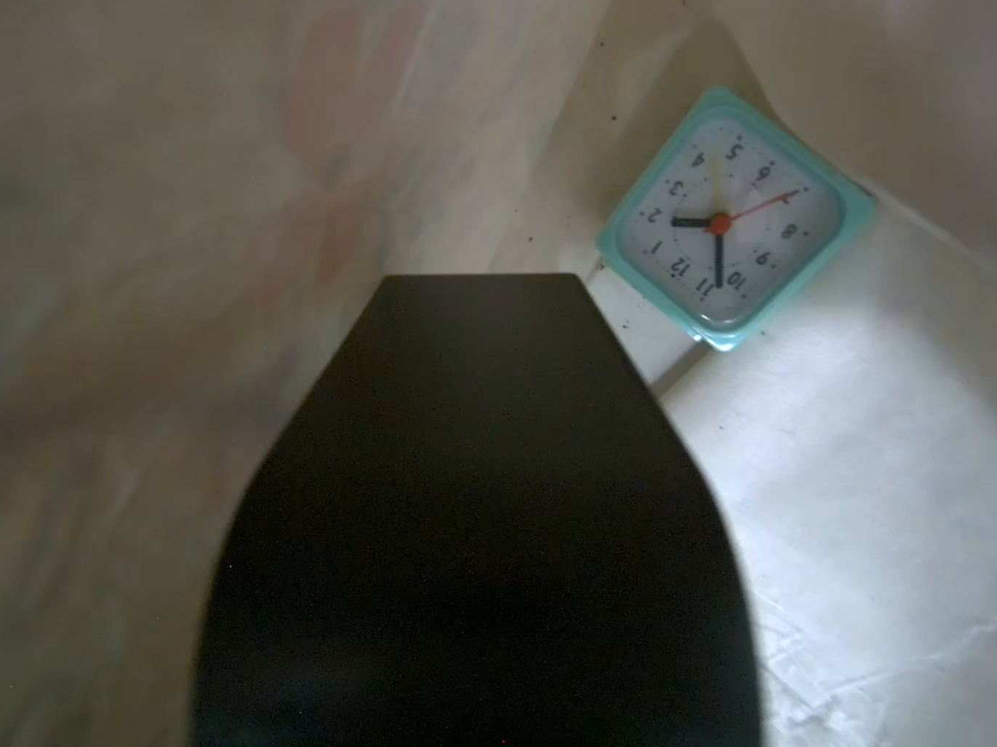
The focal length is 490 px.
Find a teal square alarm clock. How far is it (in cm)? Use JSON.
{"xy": [735, 217], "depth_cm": 19.6}
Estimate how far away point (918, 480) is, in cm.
16.0
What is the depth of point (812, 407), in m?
0.180
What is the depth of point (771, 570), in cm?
18.8
